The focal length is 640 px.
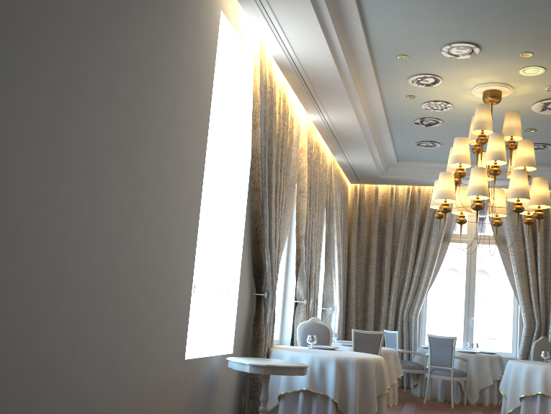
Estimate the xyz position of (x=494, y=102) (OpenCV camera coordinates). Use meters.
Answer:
(2.80, -1.33, 8.18)

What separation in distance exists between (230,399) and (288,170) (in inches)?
119

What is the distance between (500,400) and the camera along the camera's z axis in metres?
10.8

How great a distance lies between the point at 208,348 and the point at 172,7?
3665 millimetres

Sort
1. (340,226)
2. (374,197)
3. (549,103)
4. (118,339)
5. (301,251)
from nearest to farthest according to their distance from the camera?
(118,339) → (549,103) → (301,251) → (340,226) → (374,197)

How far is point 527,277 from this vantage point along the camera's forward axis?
1225 cm

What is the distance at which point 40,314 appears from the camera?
3.58 meters

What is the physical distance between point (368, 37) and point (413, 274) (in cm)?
677

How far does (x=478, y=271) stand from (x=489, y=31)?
44.4 feet

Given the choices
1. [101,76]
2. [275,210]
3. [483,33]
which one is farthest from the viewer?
[275,210]

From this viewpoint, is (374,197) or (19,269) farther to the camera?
(374,197)

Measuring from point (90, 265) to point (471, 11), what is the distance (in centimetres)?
446

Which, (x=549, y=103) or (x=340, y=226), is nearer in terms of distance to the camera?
(x=549, y=103)

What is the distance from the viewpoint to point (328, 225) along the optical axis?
466 inches

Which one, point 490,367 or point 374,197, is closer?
point 490,367

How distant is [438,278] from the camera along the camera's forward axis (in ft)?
63.4

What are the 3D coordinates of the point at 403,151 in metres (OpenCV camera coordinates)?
(2.32, -1.01, 11.56)

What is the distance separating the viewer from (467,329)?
12.8 m

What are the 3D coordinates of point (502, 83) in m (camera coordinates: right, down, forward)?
(2.85, -1.55, 8.02)

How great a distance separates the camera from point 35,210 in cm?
350

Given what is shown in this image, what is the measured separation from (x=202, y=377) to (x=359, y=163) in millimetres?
6489

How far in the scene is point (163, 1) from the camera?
4.95 m

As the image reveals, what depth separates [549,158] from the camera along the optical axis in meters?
11.2
